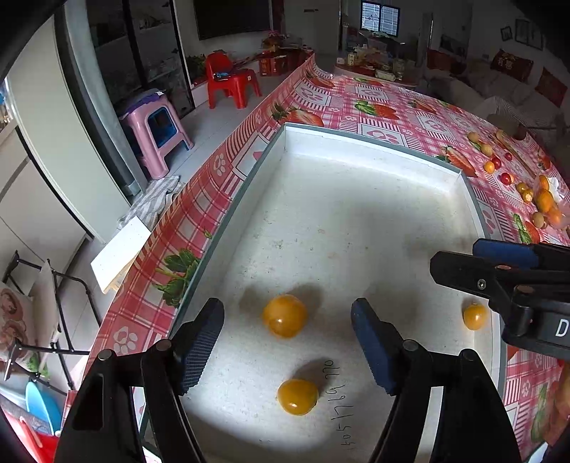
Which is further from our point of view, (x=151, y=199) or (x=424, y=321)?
(x=151, y=199)

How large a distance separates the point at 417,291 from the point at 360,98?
1.328ft

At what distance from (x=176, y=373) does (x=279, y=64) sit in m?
3.293

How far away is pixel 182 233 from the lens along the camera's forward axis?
0.465ft

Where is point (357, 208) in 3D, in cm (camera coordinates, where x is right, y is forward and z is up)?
(6.1, 18.3, 3.1)

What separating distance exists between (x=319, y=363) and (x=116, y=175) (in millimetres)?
1257

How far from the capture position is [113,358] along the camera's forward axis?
0.060 metres

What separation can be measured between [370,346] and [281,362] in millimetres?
58

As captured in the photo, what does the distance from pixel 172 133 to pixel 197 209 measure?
4.349 ft

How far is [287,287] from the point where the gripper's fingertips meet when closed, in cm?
1.5

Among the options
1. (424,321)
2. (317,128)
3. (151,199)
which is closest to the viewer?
(424,321)

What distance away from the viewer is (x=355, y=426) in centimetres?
9.1

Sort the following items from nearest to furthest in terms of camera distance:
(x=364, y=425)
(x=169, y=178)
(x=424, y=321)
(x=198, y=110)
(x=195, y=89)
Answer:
(x=364, y=425), (x=424, y=321), (x=169, y=178), (x=195, y=89), (x=198, y=110)

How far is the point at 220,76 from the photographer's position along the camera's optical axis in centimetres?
142.3

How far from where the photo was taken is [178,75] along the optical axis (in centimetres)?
123.9

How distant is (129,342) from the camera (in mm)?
98

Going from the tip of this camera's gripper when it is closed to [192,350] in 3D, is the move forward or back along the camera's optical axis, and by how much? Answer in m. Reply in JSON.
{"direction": "back", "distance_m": 0.059}

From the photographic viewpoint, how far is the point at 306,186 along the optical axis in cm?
19.9

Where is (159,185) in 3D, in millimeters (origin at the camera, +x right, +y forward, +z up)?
(-721, 1060, 328)

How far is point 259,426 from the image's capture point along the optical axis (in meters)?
0.094

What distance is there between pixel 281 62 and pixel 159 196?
8.660 feet

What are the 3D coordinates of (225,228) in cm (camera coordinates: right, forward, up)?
(-4.0, 13.8, 1.0)

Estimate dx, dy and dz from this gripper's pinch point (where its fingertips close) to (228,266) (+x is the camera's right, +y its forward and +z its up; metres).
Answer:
(-0.042, 0.024, 0.018)

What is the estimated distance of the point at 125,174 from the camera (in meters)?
0.892

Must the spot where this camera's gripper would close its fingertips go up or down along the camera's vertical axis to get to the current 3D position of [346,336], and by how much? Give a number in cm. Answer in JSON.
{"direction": "down", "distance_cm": 2.3}

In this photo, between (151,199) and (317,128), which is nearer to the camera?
(317,128)

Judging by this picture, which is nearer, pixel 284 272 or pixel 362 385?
pixel 362 385
